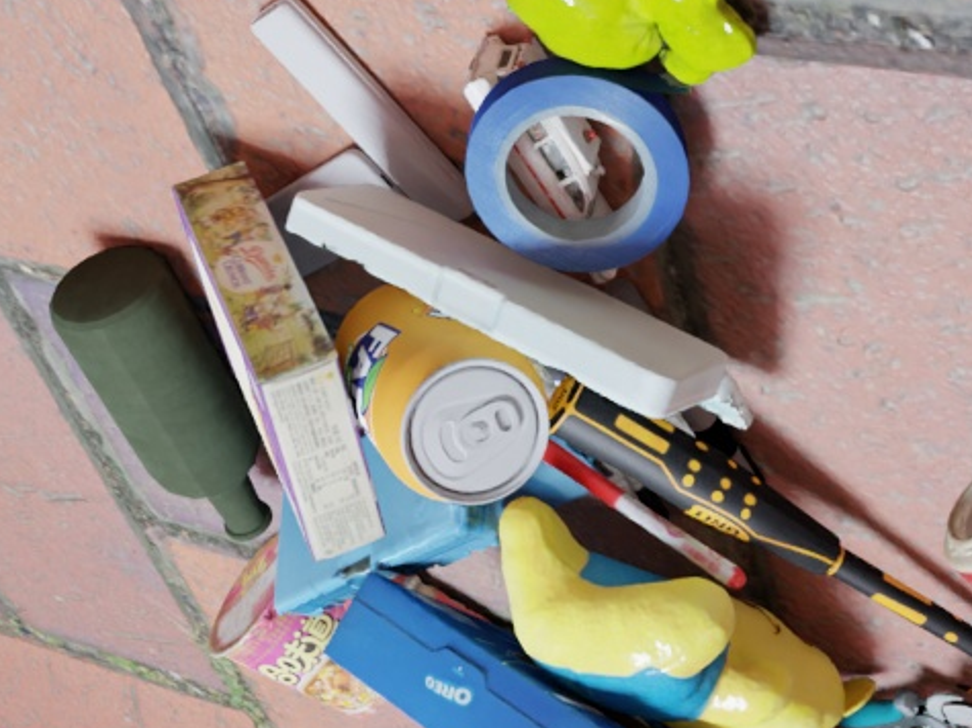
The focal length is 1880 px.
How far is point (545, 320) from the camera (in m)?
0.81
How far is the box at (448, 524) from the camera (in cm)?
106.8
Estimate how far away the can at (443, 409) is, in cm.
88.5
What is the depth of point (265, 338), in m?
0.91
